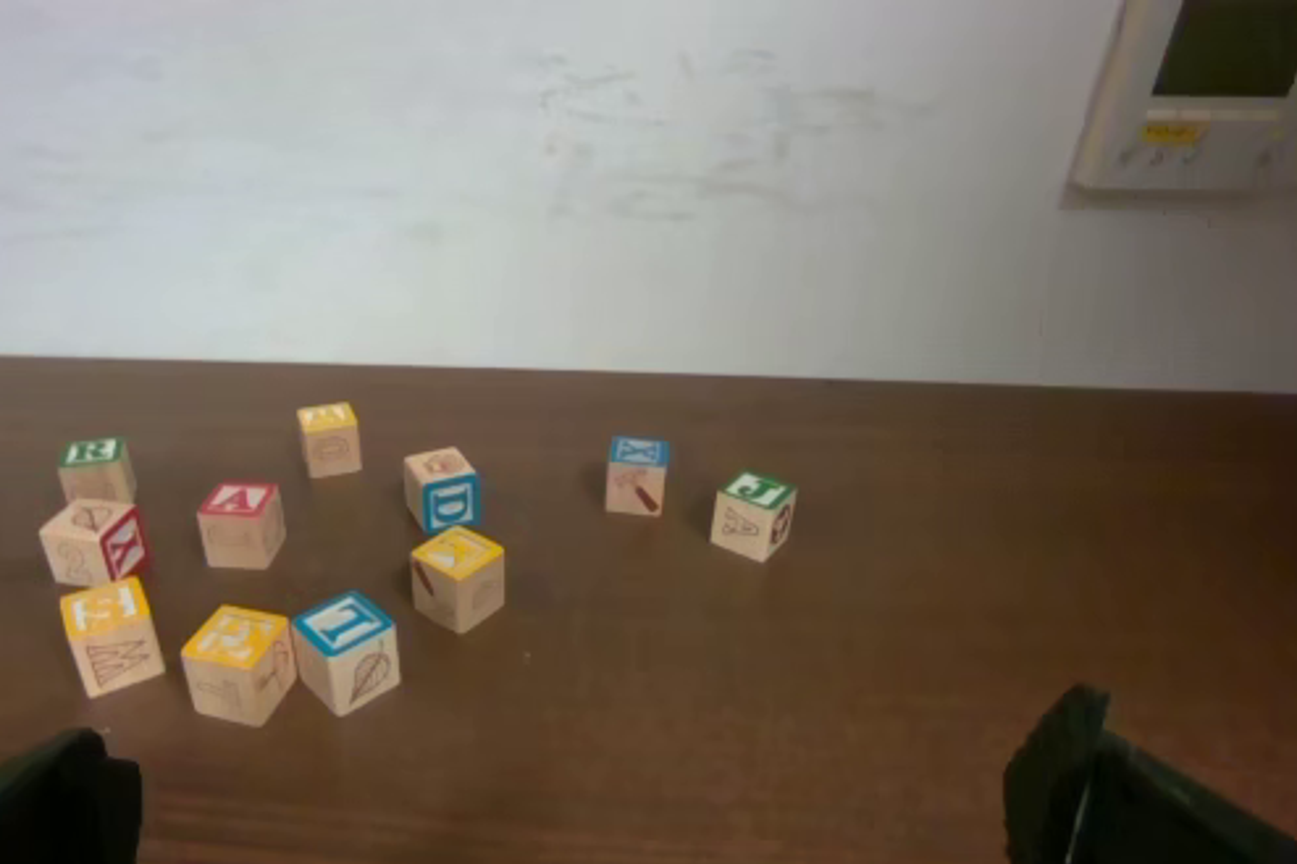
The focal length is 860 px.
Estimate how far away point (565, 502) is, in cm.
47.7
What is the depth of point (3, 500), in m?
0.466
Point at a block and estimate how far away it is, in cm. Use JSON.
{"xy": [237, 655], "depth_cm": 32.1}
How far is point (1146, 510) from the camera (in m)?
0.483
